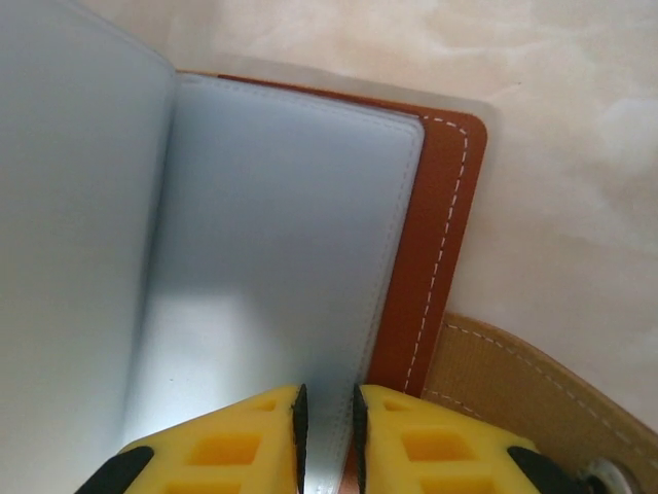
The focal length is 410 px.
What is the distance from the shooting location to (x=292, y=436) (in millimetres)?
76

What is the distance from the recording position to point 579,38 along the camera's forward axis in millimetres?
78

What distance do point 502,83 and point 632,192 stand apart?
0.110 feet

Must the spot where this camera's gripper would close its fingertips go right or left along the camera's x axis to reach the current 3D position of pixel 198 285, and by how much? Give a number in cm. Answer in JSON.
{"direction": "left", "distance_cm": 3.1}

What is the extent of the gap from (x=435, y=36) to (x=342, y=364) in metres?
0.073

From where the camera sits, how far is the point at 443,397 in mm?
89

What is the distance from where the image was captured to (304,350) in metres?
0.091

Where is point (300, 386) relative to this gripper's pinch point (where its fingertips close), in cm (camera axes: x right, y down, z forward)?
(-0.7, -0.5, -0.4)

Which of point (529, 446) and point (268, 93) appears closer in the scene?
point (529, 446)

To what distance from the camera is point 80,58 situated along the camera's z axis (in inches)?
2.45

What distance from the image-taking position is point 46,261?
6.6 centimetres

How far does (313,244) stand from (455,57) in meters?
0.049

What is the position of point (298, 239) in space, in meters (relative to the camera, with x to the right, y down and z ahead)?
(-0.007, -0.003, 0.087)

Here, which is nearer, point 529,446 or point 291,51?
point 529,446

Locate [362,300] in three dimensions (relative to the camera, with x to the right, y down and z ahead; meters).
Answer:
(0.007, 0.010, 0.087)

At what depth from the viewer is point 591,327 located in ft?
0.273

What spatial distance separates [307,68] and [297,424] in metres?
0.077

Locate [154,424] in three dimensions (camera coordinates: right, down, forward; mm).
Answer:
(-44, 44, 102)

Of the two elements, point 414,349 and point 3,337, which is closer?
point 3,337

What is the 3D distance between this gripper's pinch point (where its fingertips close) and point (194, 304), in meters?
0.039

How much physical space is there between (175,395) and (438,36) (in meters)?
0.102

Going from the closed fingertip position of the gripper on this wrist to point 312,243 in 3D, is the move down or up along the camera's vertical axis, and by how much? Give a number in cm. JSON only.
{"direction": "up", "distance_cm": 3.7}

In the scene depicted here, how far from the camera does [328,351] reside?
0.091m

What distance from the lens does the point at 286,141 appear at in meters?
0.085

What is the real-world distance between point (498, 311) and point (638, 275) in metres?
0.028
